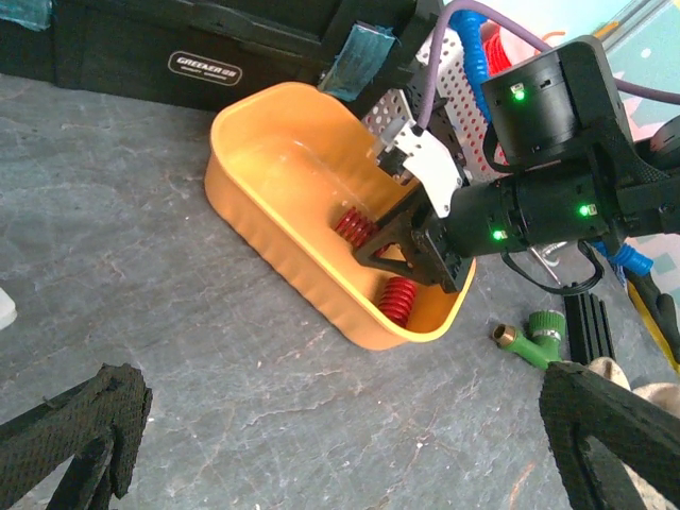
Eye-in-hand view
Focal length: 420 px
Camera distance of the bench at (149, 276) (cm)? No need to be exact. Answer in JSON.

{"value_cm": 30}

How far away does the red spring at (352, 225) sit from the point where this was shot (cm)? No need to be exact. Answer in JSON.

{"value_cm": 40}

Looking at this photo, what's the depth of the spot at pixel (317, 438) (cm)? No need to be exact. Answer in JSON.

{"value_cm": 30}

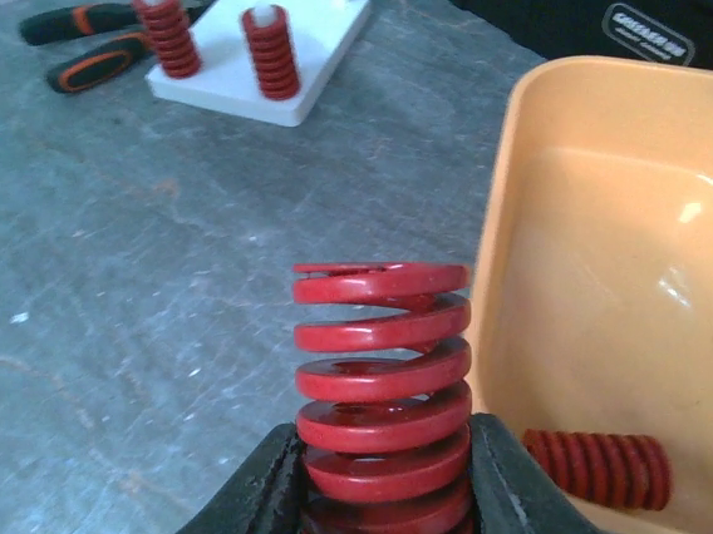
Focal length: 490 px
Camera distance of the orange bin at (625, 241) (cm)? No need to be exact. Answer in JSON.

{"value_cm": 28}

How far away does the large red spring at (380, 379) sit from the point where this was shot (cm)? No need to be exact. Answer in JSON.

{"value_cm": 8}

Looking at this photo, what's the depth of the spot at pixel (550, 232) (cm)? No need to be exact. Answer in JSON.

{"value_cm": 28}

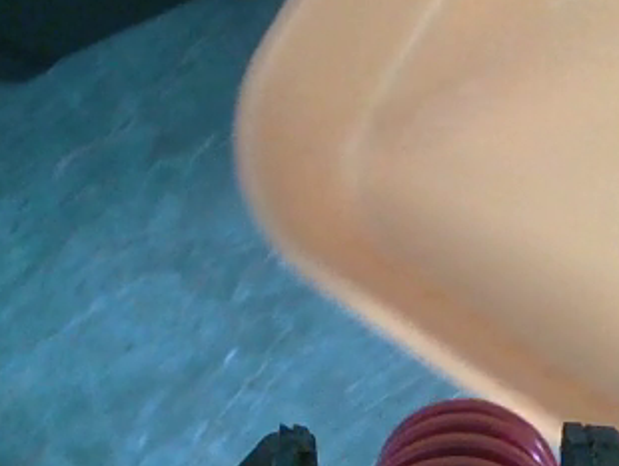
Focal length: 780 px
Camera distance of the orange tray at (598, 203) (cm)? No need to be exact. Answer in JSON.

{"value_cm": 25}

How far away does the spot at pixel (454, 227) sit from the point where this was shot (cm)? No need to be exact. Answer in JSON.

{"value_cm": 26}

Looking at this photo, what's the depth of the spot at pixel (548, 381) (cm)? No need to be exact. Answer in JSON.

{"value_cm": 24}

